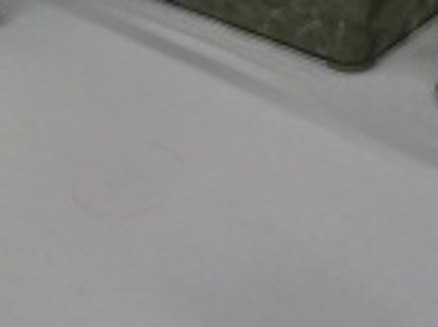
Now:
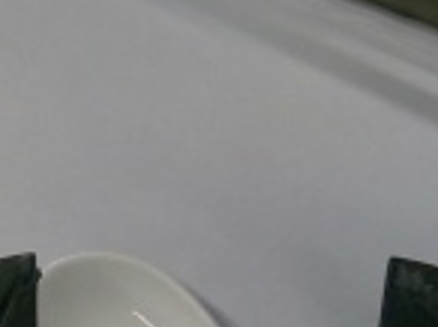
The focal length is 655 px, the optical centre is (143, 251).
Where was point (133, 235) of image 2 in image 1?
out of view
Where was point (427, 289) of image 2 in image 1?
on the gripper
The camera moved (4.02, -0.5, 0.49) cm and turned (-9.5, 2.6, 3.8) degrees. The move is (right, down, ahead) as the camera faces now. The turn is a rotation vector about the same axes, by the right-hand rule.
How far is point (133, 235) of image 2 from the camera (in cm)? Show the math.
Same point in image 1: out of view, so can't triangulate
Depth ≈ 17.3 cm
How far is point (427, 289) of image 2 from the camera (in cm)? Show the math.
Same point in image 1: it moves with the camera, so can't triangulate
Depth ≈ 8.7 cm
